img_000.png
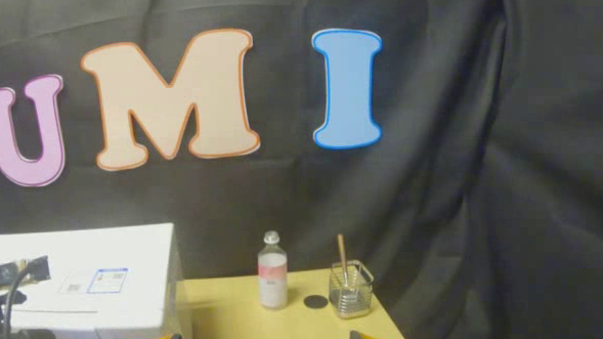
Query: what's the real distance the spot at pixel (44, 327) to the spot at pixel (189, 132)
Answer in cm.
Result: 50.4 cm
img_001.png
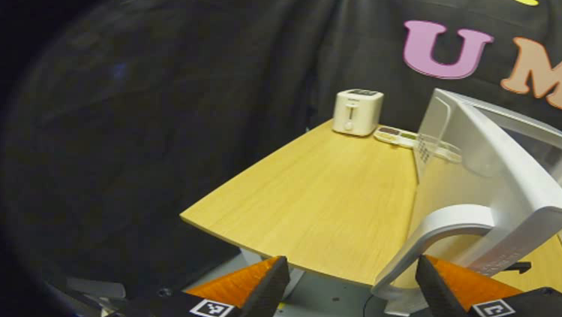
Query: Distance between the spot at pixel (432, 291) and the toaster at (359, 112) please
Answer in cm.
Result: 64.1 cm
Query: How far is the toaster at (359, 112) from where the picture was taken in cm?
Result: 66.4 cm
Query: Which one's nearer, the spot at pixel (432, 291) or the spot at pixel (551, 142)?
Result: the spot at pixel (432, 291)
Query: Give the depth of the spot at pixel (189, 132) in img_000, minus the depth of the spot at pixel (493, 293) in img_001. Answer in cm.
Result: 59.2 cm
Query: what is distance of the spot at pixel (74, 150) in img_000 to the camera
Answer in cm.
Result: 60.3 cm
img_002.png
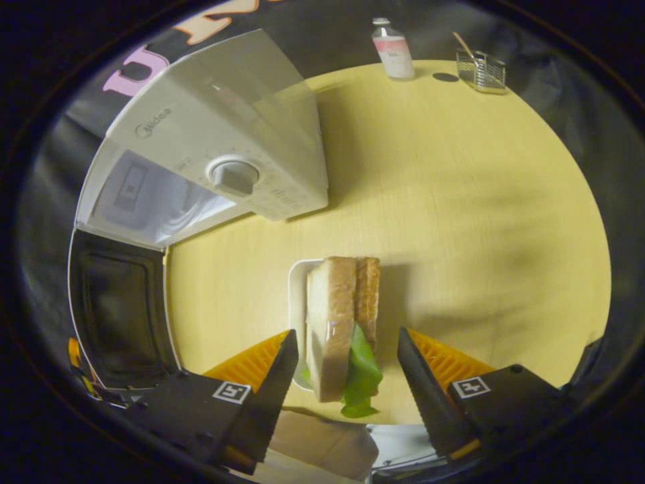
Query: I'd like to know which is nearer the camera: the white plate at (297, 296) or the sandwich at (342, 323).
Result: the sandwich
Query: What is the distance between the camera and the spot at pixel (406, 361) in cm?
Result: 11.0 cm
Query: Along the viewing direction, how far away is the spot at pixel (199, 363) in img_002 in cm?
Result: 31.9 cm
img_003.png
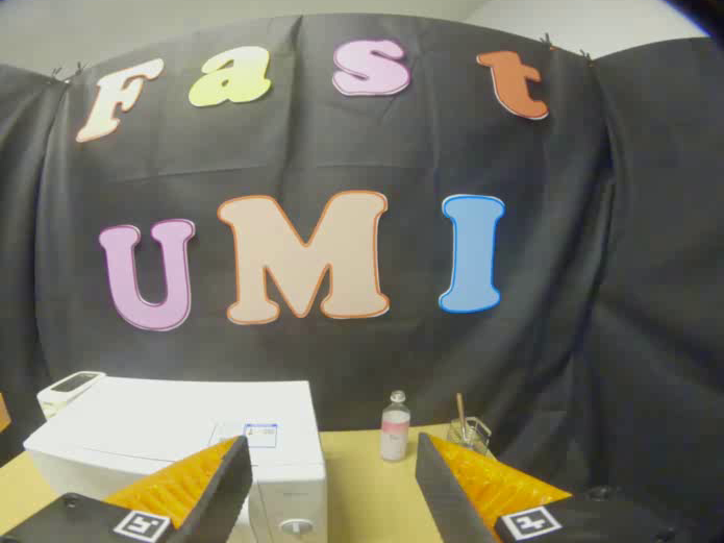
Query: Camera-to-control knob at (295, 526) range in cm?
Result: 28.9 cm
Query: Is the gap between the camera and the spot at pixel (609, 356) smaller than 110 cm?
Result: yes
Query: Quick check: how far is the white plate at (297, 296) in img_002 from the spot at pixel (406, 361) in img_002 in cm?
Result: 14.2 cm
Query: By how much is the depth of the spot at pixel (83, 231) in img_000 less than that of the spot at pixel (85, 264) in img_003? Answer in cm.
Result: 16.7 cm
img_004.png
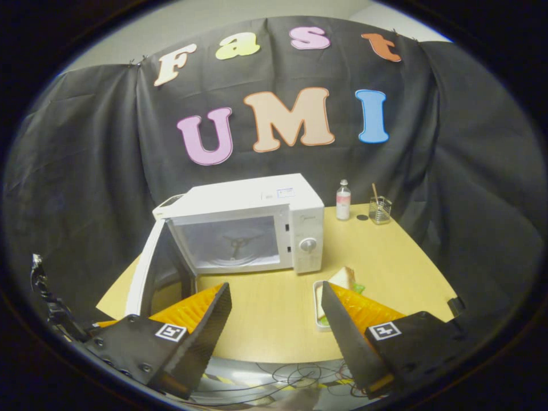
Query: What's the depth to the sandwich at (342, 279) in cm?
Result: 34.6 cm
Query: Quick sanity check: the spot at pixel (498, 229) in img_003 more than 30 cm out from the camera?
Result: yes
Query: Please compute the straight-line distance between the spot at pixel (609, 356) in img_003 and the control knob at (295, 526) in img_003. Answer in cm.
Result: 85.3 cm
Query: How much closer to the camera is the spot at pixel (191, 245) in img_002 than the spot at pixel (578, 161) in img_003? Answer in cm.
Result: 33.9 cm
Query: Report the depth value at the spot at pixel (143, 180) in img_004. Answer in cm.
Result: 81.1 cm
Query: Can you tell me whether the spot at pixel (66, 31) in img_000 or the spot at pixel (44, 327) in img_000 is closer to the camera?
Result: the spot at pixel (44, 327) in img_000
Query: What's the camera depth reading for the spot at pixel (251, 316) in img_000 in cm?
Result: 61.3 cm
